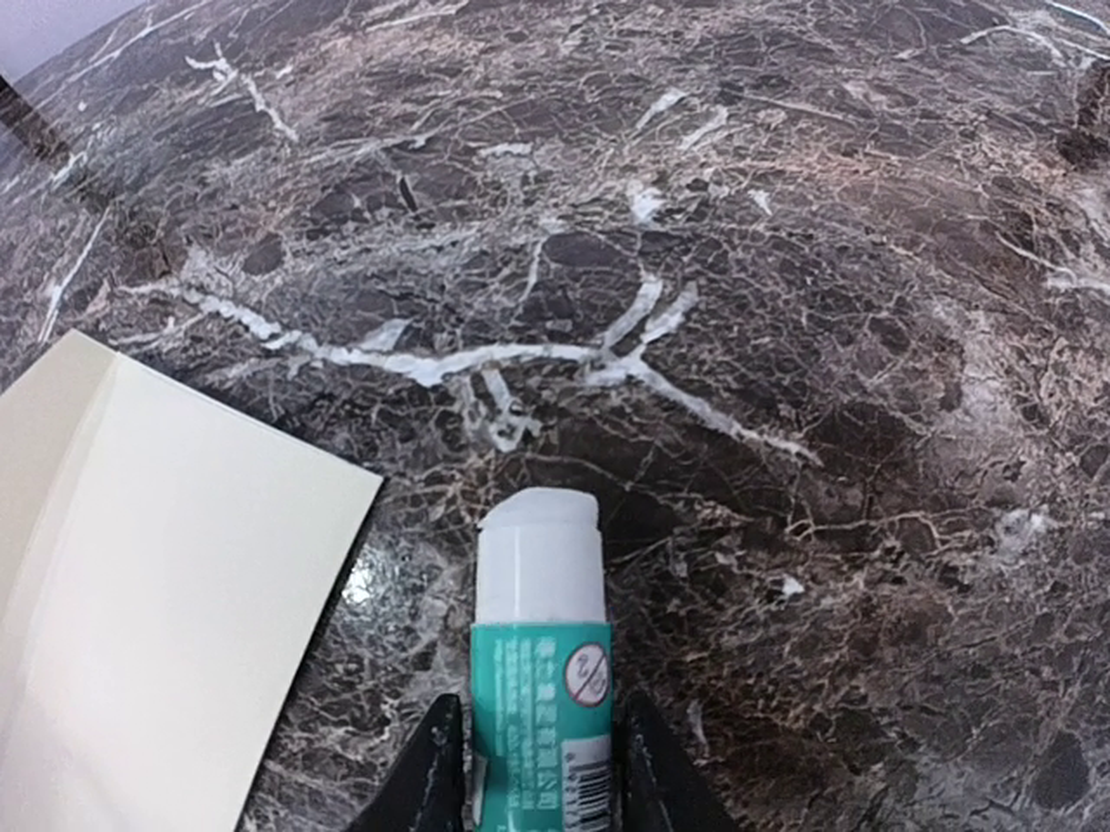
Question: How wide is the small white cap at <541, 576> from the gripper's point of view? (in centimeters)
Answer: 2.1 centimeters wide.

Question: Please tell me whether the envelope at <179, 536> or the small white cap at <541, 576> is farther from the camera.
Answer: The envelope sits farther back.

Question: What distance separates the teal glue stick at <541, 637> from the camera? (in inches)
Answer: It's 3.6 inches away.

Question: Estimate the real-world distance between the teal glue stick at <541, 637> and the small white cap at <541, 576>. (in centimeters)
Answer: About 1.0 centimeters, straight-line.

